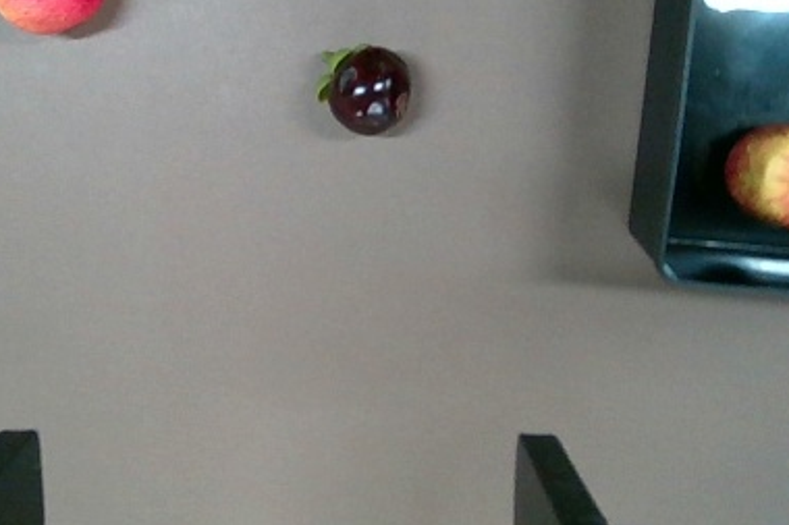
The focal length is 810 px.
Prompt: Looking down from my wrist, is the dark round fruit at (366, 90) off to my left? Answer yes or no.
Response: no

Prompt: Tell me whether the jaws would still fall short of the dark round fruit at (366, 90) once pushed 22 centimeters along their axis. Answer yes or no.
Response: yes

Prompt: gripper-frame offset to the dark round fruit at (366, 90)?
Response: right 3.5 centimeters; up 8.3 centimeters; forward 38.7 centimeters

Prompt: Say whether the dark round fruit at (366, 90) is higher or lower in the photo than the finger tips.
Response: higher

